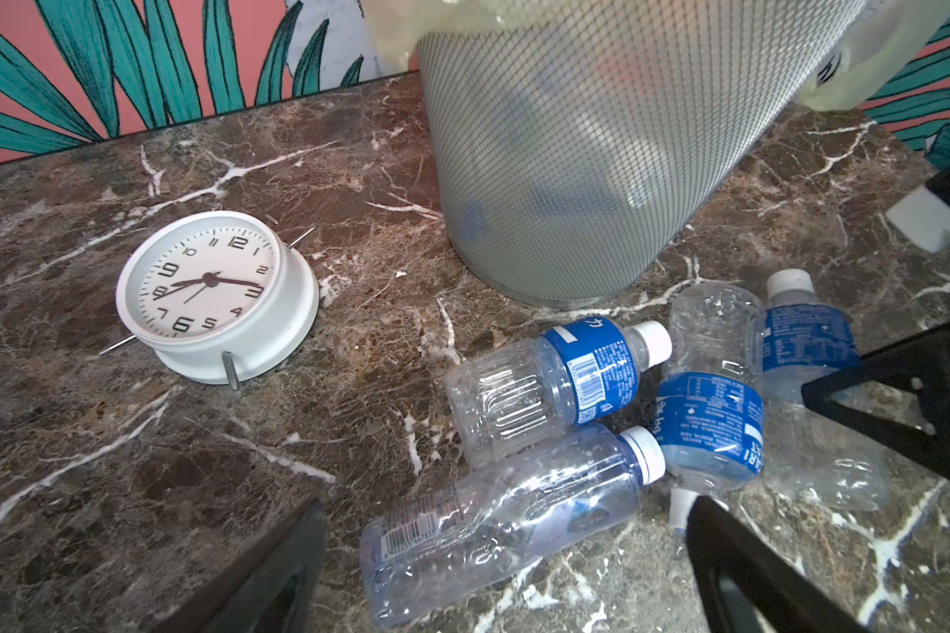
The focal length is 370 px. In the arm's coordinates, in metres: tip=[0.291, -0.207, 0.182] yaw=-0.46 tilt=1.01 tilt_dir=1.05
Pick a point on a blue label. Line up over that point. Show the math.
Blue label: pixel (592, 346)
Spot straight below the gripper: (481, 530)
Offset right in the image ≈ 0.069 m
Offset up in the image ≈ 0.095 m
Image right, in the arm's axes = (cos(yaw), sin(yaw)) = (cos(-0.46), sin(-0.46)) = (0.896, -0.444)
Image up, in the arm's axes = (-sin(yaw), cos(yaw)) = (0.444, 0.896)
Move = offset right × image right + offset up × image up = 0.069 × (0.896, -0.444) + 0.095 × (0.444, 0.896) = (0.104, 0.054) m
Goal = tip + move = (0.291, -0.207) + (0.104, 0.054) = (0.395, -0.153) m
Length of the move = √(0.104² + 0.054²) = 0.117 m
Lined up to begin with (within 0.02 m)? 0.117 ≥ 0.02, so no
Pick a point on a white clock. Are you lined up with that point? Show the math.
White clock: pixel (218, 292)
Spot straight below the gripper: (481, 530)
Offset right in the image ≈ -0.183 m
Offset up in the image ≈ 0.136 m
Image right, in the arm's axes = (cos(yaw), sin(yaw)) = (cos(-0.46), sin(-0.46)) = (0.896, -0.444)
Image up, in the arm's axes = (-sin(yaw), cos(yaw)) = (0.444, 0.896)
Move = offset right × image right + offset up × image up = -0.183 × (0.896, -0.444) + 0.136 × (0.444, 0.896) = (-0.104, 0.203) m
Goal = tip + move = (0.291, -0.207) + (-0.104, 0.203) = (0.187, -0.004) m
Length of the move = √((-0.104)² + 0.203²) = 0.228 m
Lined up (within 0.02 m)? 0.228 ≥ 0.02, so no
